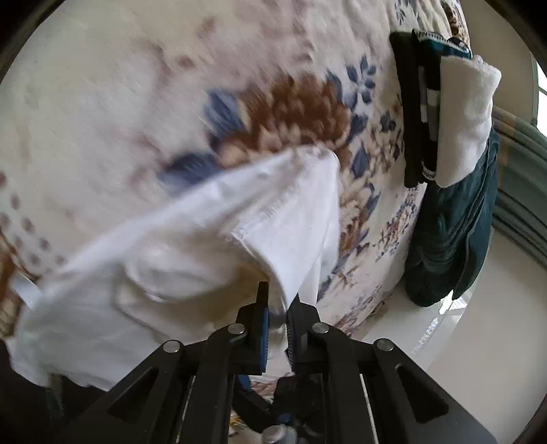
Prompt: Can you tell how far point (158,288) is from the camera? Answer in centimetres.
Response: about 13.1 cm

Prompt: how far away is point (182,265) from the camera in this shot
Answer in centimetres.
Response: about 13.5 cm

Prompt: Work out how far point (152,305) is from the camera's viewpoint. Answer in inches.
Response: about 5.6 in

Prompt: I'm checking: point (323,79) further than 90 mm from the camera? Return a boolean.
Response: true

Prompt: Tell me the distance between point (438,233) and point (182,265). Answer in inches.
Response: about 28.1 in

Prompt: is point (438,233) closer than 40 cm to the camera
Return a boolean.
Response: false

